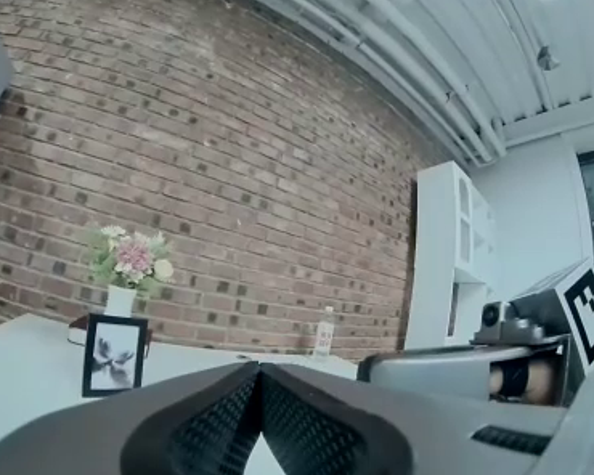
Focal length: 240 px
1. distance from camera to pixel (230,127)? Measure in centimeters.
92.2 cm
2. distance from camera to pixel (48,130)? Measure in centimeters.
53.0 cm
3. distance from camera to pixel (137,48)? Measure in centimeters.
70.6 cm
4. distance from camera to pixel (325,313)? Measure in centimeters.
98.4 cm
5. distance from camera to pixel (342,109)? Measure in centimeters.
132.7 cm
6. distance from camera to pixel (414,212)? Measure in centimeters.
164.6 cm
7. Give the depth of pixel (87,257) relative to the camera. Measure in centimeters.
60.2 cm
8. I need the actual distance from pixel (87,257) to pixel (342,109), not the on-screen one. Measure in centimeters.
143.8 cm
